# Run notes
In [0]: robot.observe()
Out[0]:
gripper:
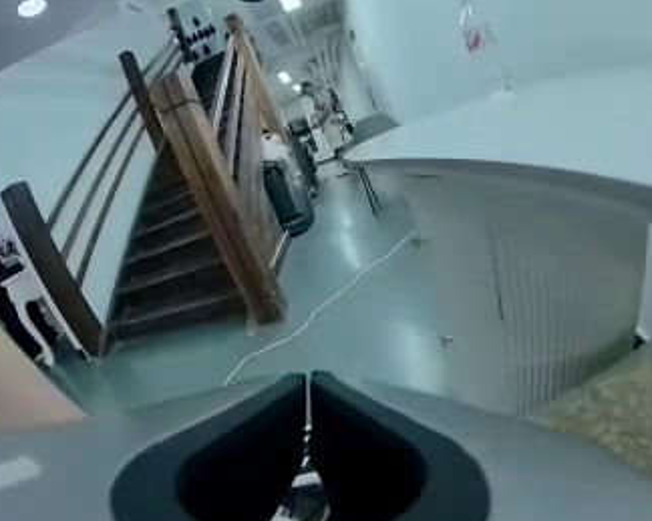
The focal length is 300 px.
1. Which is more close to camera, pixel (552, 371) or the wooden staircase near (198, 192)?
Pixel (552, 371)
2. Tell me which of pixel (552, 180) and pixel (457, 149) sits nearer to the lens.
Pixel (552, 180)
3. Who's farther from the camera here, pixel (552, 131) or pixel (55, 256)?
Pixel (55, 256)
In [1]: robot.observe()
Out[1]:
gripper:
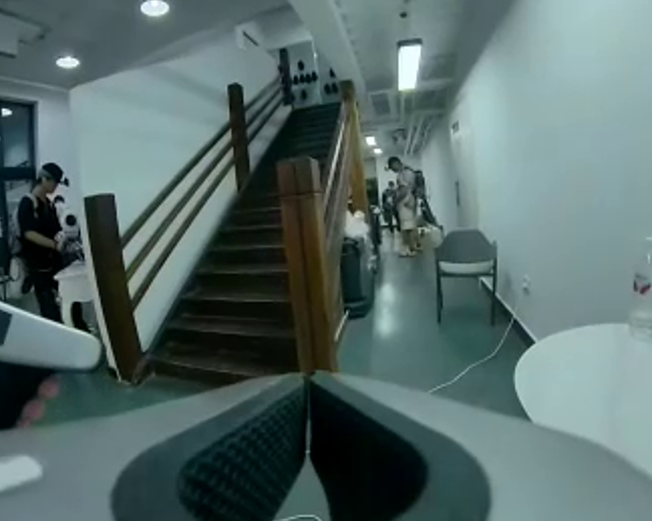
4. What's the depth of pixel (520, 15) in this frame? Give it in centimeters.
124.0 cm
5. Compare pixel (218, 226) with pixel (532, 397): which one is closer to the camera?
Pixel (532, 397)
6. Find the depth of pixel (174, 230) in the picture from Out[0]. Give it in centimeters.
226.8 cm
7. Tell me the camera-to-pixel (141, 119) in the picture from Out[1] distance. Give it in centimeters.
206.8 cm
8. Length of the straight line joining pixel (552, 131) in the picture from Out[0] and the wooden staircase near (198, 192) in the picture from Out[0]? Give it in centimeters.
135.1 cm
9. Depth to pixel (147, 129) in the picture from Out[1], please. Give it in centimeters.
213.0 cm
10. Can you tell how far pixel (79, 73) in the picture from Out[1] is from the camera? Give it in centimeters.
544.6 cm
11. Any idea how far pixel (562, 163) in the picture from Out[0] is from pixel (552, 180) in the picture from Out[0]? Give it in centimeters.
0.9 cm
